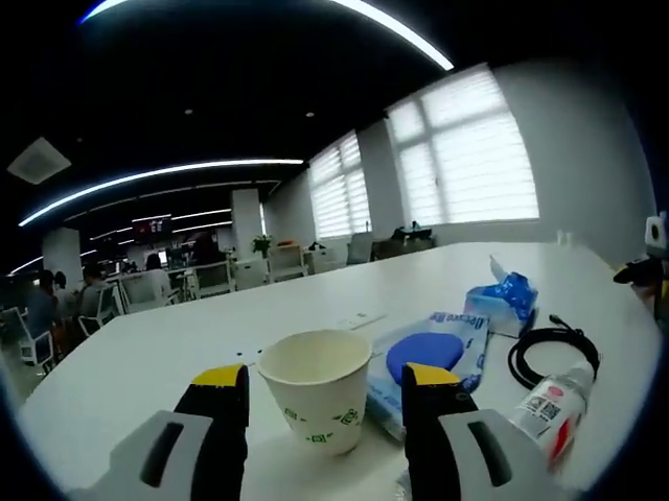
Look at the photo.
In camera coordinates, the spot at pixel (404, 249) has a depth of 2.29 meters.
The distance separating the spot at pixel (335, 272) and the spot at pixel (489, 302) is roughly 0.75 meters.
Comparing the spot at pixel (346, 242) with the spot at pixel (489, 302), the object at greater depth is the spot at pixel (346, 242).
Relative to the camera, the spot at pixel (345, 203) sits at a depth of 3.95 meters.
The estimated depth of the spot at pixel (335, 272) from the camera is 0.97 meters.
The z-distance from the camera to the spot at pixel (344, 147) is 3.68 meters.
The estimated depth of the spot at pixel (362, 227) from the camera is 3.66 meters.
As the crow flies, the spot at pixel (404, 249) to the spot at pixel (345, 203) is 1.99 meters.
